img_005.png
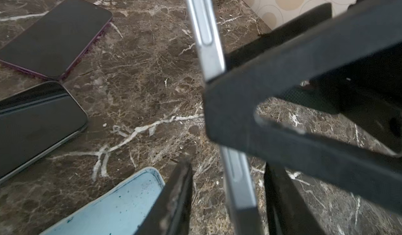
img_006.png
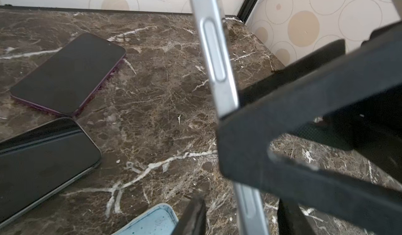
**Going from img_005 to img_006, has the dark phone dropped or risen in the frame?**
dropped

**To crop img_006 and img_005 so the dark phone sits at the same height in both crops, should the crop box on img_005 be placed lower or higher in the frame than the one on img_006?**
higher

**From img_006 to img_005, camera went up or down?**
down

